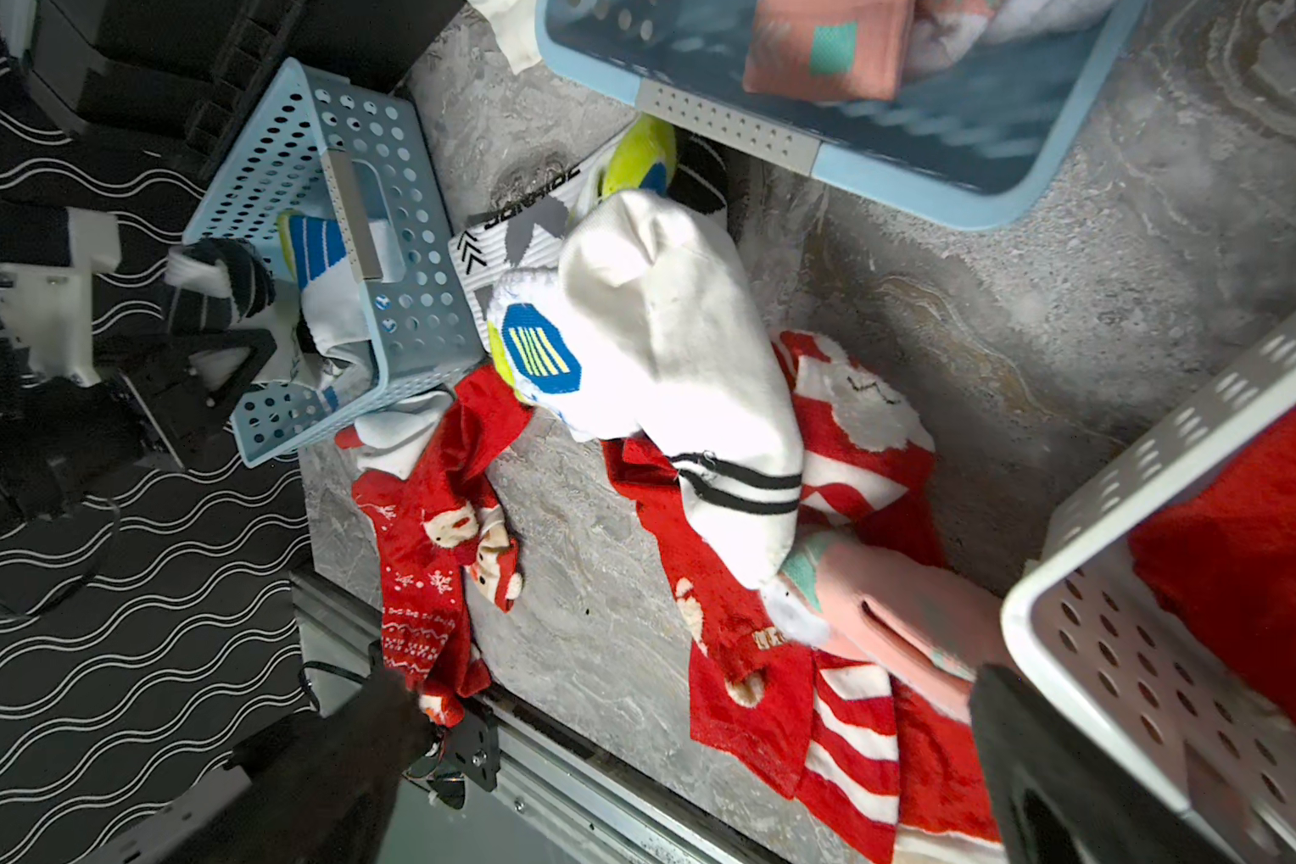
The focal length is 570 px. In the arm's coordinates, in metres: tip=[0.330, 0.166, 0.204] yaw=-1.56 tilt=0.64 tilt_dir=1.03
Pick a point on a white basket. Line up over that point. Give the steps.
White basket: pixel (1125, 655)
Spot straight below the gripper: (921, 456)
Error right in the picture ≈ 0.071 m
Error up in the picture ≈ -0.049 m
Picture right, in the arm's axes = (cos(yaw), sin(yaw)) = (cos(-1.56), sin(-1.56)) = (0.011, -1.000)
Picture up, in the arm's axes = (-sin(yaw), cos(yaw)) = (1.000, 0.011)
Move = error right × picture right + error up × picture up = 0.071 × (0.011, -1.000) + (-0.049) × (1.000, 0.011) = (-0.048, -0.072) m
Target = tip + move = (0.330, 0.166) + (-0.048, -0.072) = (0.282, 0.094) m
Length of the move = √((-0.048)² + (-0.072)²) = 0.087 m
Lined up before the move (within 0.02 m)? 0.087 ≥ 0.02, so no
